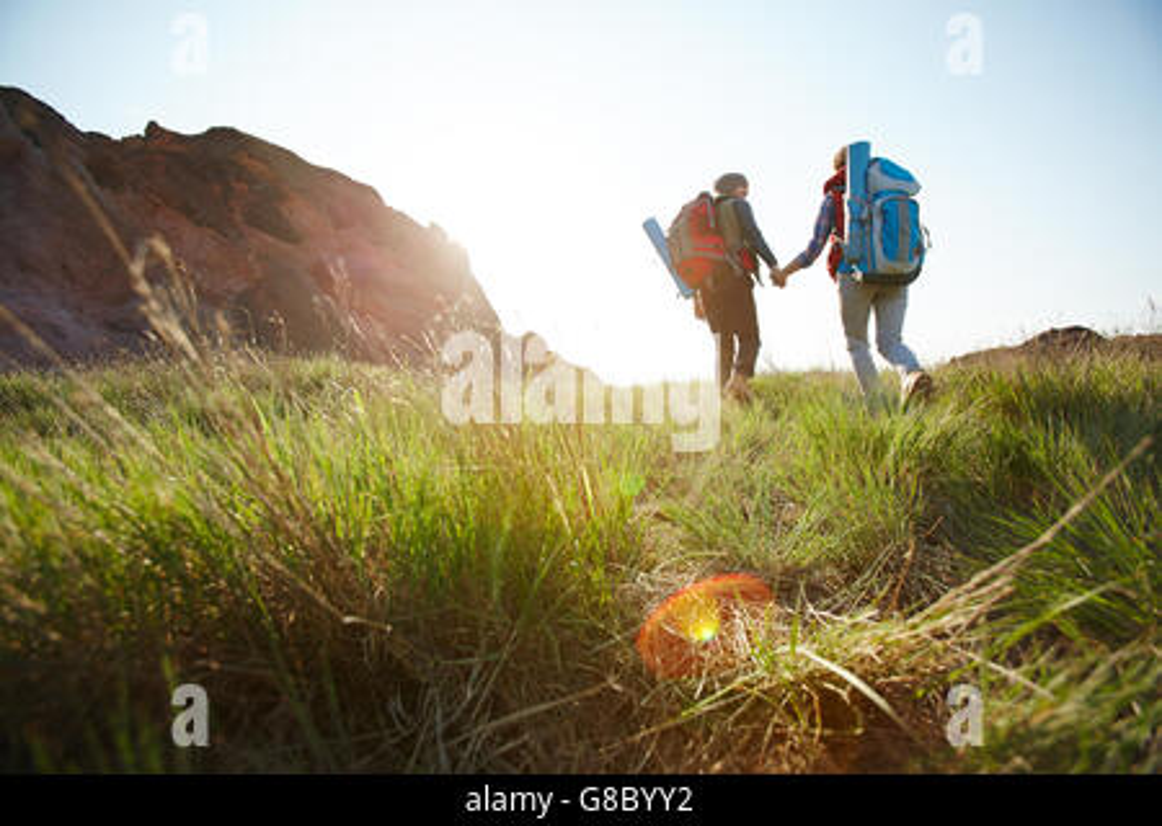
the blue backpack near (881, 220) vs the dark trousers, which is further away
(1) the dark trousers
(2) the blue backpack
1
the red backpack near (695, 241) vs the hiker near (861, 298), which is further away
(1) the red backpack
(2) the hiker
1
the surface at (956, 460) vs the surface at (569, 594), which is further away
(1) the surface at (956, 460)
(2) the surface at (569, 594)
1
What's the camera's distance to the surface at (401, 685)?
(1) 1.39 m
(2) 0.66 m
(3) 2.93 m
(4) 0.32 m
1
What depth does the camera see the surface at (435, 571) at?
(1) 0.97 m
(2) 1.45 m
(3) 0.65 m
2
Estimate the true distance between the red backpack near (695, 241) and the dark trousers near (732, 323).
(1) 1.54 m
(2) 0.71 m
2
